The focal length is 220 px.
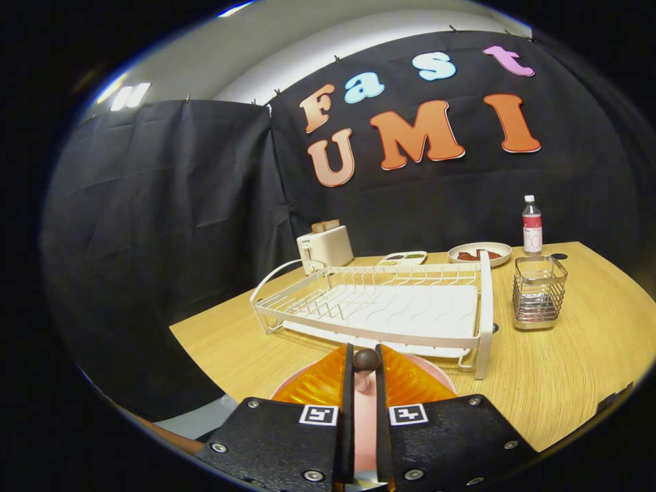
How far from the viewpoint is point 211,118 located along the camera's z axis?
997mm

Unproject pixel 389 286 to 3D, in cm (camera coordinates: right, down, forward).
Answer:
(14.2, 10.8, 49.6)

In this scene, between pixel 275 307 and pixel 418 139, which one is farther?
pixel 418 139

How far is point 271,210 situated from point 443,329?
1.086 metres

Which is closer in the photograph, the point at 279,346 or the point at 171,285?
the point at 279,346

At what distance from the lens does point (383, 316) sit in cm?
36.3

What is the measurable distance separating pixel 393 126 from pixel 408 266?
2.299ft

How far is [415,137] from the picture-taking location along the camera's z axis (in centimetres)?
72.3

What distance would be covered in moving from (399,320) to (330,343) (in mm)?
122

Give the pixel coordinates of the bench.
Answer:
(575, 383)

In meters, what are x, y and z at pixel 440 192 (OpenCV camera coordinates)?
(0.402, -0.231, 0.722)

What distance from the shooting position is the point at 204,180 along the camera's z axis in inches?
38.65

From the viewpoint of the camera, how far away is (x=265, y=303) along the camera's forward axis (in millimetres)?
406

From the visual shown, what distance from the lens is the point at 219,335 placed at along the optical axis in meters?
0.424

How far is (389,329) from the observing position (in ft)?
1.027

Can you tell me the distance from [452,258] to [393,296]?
0.827 feet

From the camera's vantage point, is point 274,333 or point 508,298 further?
point 274,333

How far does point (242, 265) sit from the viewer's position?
1077mm

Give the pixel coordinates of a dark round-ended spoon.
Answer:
[366,360]

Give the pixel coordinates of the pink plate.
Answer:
(438, 372)
